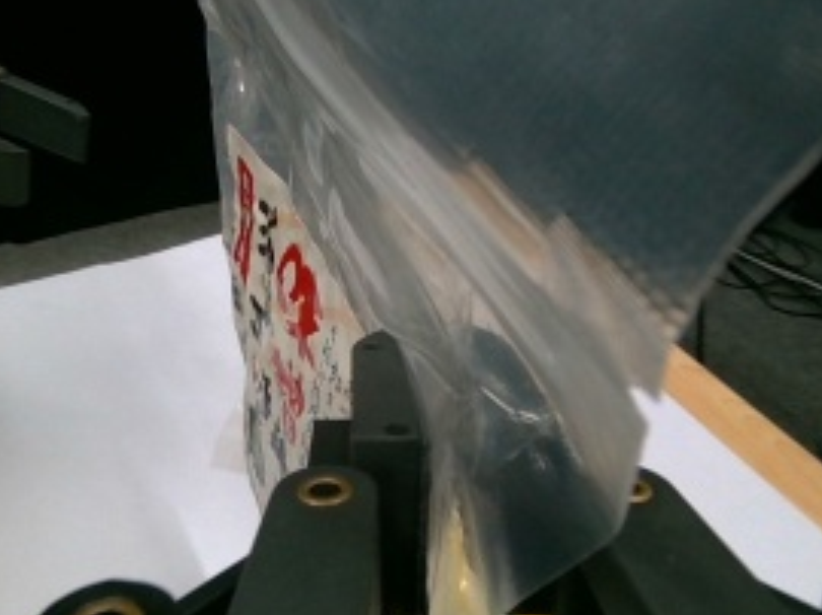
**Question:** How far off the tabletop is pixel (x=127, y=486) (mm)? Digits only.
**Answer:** 0

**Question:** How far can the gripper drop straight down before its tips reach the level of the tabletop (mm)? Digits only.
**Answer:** 275

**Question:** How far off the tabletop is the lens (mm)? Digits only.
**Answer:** 358

